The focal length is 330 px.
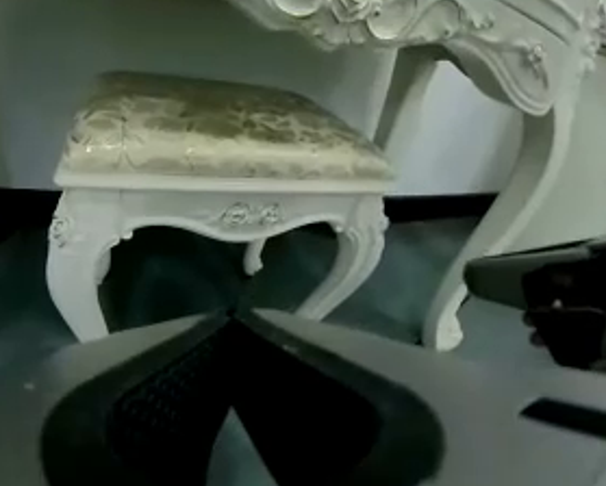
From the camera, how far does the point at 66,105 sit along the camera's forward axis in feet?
1.57

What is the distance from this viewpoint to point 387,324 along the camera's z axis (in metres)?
0.79

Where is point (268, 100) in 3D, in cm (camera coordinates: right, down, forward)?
(-3.7, -16.8, 36.4)

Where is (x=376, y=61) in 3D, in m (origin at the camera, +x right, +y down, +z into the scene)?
(0.199, -0.427, 0.730)

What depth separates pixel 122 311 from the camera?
0.57 metres

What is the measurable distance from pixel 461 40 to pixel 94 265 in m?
0.40

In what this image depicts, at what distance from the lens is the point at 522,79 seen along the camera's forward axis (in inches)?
12.33

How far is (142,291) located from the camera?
2.014 feet

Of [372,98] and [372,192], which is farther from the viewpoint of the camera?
[372,98]

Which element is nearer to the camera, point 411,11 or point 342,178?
point 411,11

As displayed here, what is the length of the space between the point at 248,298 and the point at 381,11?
23.50 inches

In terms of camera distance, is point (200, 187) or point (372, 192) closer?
point (200, 187)

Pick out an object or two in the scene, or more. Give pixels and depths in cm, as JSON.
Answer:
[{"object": "pale gold patterned cushion", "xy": [220, 170], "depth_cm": 26.3}]

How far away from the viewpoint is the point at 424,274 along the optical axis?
3.216ft

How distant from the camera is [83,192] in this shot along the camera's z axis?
223mm

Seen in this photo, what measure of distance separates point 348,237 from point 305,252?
1.508ft

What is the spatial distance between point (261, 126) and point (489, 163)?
115.5 cm

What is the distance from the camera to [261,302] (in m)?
0.71
